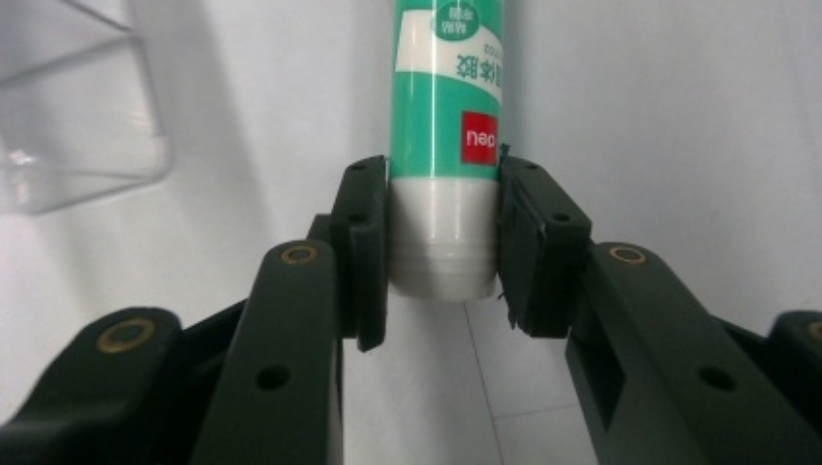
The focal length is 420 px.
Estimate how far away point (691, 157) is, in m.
0.108
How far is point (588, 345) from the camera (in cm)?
7.4
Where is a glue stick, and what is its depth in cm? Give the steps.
Pixel: (442, 186)
Edges: (392, 149), (497, 151)
Apparent size = sqrt((497 - 392)**2 + (151 - 149)**2) = 105 px
True size ~ 2.2 cm
Depth = focal length * true size / apparent size = 420 * 2.2 / 105 = 8.8 cm
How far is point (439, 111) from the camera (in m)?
0.083
